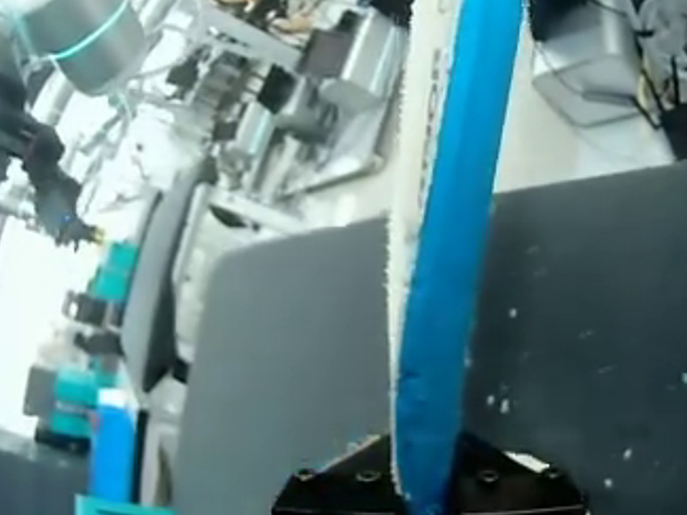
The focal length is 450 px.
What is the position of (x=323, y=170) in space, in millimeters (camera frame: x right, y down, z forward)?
(-102, -412, 2115)

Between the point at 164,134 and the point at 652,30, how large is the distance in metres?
4.560

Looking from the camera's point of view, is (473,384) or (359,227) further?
(359,227)

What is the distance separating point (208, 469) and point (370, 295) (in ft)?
1.109

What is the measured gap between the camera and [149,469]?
1.182 metres

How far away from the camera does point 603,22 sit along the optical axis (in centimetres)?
70.2

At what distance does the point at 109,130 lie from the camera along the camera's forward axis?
189.8 cm

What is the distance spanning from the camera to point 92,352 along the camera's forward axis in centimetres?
411.4

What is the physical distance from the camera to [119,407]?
128.8 centimetres

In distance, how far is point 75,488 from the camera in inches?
49.29

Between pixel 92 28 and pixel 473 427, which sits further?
pixel 92 28

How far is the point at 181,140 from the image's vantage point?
437.4 cm

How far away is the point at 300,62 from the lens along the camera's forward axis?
1.774 metres

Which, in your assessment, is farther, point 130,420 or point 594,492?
point 130,420

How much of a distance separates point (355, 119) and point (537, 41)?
1.248m

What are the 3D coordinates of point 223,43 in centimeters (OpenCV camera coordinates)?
(-59.8, -99.3, 189.1)

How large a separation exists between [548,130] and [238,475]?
115.3 centimetres

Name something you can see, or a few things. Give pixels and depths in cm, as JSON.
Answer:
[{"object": "insole", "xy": [446, 174], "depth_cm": 6.0}]
